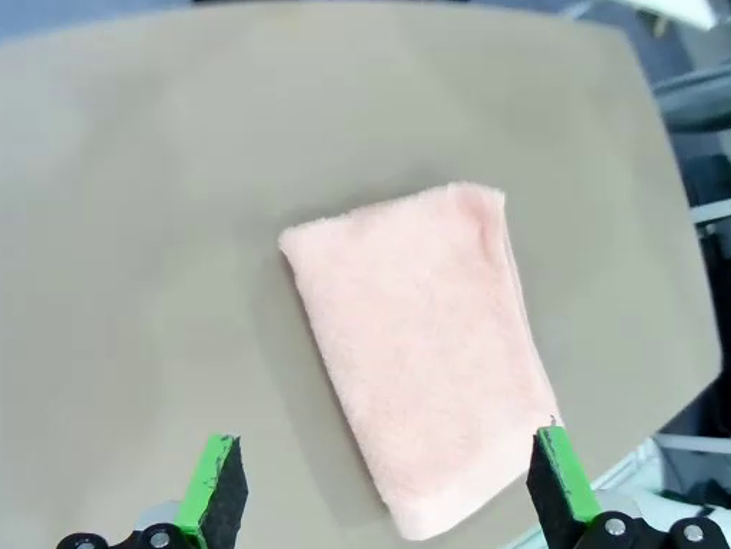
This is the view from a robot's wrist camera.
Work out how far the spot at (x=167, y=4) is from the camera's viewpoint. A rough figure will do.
50 in or so.
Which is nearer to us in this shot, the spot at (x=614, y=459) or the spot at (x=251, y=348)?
The spot at (x=251, y=348).
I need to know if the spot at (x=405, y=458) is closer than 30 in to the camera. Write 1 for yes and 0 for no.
1
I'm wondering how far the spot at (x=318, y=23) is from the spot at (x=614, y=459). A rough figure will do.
I'd say 24 in.
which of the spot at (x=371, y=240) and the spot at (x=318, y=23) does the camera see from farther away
The more distant is the spot at (x=318, y=23).
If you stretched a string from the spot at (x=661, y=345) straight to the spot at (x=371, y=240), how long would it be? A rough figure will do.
approx 19 in
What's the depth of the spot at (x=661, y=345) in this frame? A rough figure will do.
25 in or so.
